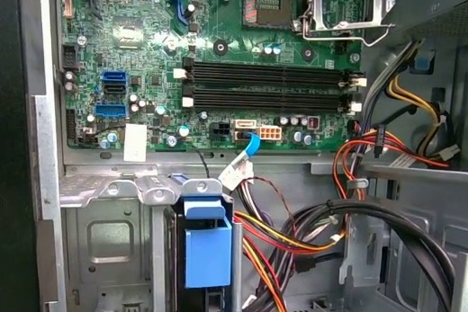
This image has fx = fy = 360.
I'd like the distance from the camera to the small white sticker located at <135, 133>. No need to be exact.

22 centimetres

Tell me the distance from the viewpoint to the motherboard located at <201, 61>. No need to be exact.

28 centimetres

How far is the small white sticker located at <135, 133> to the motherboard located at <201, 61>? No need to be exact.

10 centimetres

